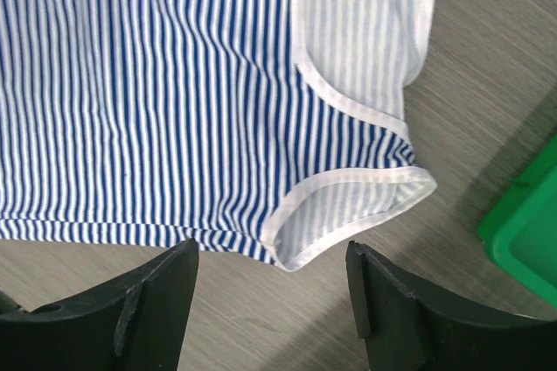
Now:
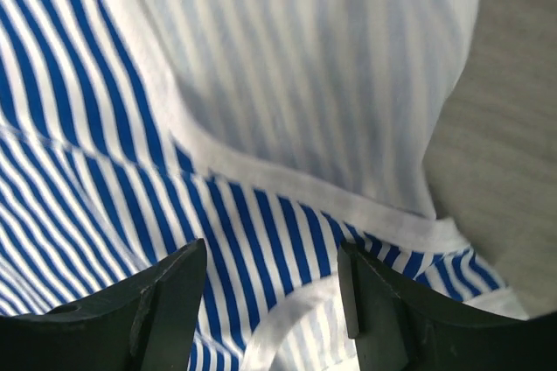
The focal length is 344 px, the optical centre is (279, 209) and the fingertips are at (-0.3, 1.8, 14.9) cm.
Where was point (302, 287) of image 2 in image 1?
[324, 171]
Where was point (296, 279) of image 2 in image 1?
[322, 165]
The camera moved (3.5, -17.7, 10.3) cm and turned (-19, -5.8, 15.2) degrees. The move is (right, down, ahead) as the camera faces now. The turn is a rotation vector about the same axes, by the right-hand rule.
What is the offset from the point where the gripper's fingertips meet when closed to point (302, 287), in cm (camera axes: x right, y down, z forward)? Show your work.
In image 1: (324, 171)
Lens distortion: small
With the camera's turn undone = (324, 171) rotated by (19, 5.8, -15.2) degrees = (337, 28)
Shift in y = 28 − 287 = -259 px
Pixels from centre = 28 − 209 = -181 px
Depth = (focal length × move down − pixels from centre × move ahead) ÷ shift = (344 × (-17.7) − (-181) × 10.3) ÷ (-259) = (-6088.8 − (-1864.3)) ÷ (-259) = -4224.5 ÷ (-259) = 16.3 cm
Right of the camera = (x − centre x) × depth ÷ focal length = (302 − 279) × 16.3 ÷ 344 = 1.1 cm
Down from the camera = (y − centre y) × depth ÷ focal length = (287 − 209) × 16.3 ÷ 344 = 3.7 cm
From the fingertips = (right, down, depth) − fingertips = (1.1, 3.7, 16.3) − (-0.3, 1.8, 14.9) = (1.4, 1.9, 1.4) cm
Between the fingers? no
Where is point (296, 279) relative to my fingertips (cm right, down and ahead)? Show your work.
In image 1: (322, 165)
Lens distortion: small
With the camera's turn undone = (322, 165) rotated by (19, 5.8, -15.2) degrees = (333, 22)
Shift in y = 22 − 279 = -257 px
Pixels from centre = 22 − 209 = -187 px
Depth = (focal length × move down − pixels from centre × move ahead) ÷ shift = (344 × (-17.7) − (-187) × 10.3) ÷ (-257) = (-6088.8 − (-1926.1)) ÷ (-257) = -4162.7 ÷ (-257) = 16.2 cm
Right of the camera = (x − centre x) × depth ÷ focal length = (296 − 279) × 16.2 ÷ 344 = 0.8 cm
Down from the camera = (y − centre y) × depth ÷ focal length = (279 − 209) × 16.2 ÷ 344 = 3.3 cm
From the fingertips = (right, down, depth) − fingertips = (0.8, 3.3, 16.2) − (-0.3, 1.8, 14.9) = (1.1, 1.5, 1.3) cm
Between the fingers? no
